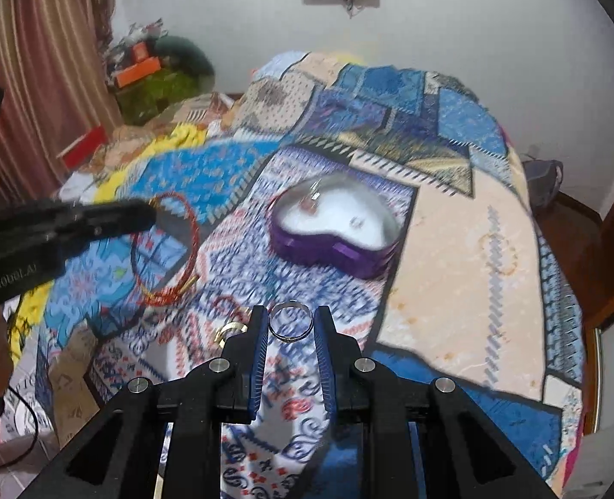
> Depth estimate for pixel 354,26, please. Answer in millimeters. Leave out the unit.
1015
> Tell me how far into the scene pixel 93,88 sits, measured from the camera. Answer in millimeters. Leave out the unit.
1088
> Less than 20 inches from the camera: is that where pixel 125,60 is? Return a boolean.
False
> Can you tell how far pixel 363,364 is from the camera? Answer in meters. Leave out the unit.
0.078
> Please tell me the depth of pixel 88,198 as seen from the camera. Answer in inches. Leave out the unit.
23.0
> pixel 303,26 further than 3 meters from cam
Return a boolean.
False
